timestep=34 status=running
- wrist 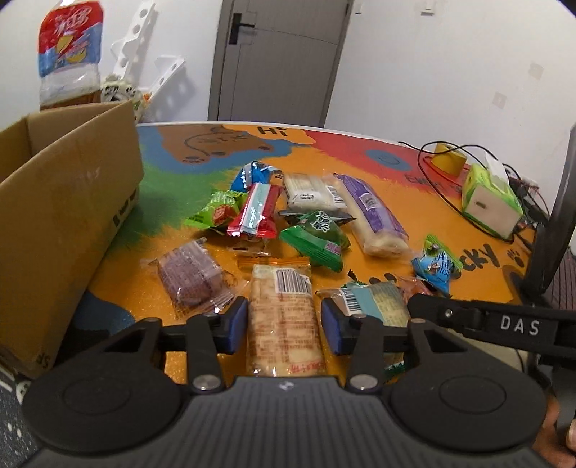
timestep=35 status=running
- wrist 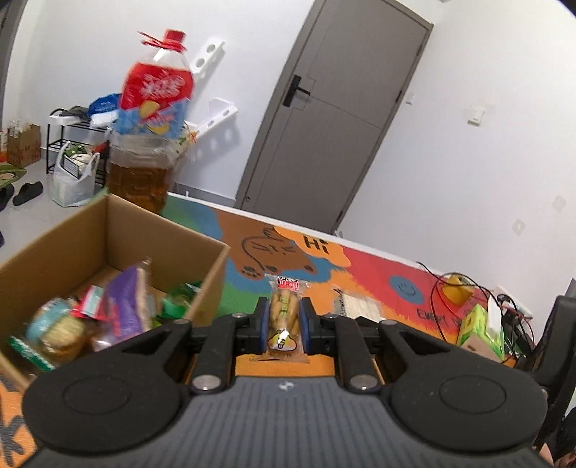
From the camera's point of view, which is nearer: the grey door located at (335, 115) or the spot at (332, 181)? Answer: grey door located at (335, 115)
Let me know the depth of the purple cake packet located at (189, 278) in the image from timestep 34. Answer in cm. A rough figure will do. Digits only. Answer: 15
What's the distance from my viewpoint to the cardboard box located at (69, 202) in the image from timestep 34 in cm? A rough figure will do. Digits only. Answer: 11
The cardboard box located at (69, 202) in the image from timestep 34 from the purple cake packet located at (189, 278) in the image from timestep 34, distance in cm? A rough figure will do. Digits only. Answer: 9
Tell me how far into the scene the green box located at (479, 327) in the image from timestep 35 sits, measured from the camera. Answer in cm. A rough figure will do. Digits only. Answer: 38
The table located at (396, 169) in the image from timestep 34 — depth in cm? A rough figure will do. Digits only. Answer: 42
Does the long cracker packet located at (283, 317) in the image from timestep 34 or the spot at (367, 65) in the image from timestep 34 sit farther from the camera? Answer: spot at (367, 65) in the image from timestep 34
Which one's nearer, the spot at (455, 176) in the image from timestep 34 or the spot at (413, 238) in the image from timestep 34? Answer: spot at (413, 238) in the image from timestep 34
